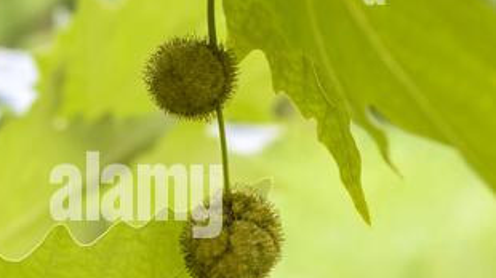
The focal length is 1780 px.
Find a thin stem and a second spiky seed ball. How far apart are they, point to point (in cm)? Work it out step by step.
Thin stem: pixel (224, 150), depth ≈ 47.2 cm
Second spiky seed ball: pixel (191, 77), depth ≈ 49.2 cm
Offset across the image ≈ 2.3 cm
Depth offset = 49.2 - 47.2 = 2.0 cm
Total distance = sqrt(offset across the image^2 + depth offset^2) = sqrt(2.3^2 + 2.0^2) = 3.0 cm
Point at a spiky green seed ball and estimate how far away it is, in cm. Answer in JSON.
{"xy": [236, 245], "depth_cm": 49.2}
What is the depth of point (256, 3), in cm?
45.5
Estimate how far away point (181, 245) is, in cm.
49.1
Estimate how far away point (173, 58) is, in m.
0.499
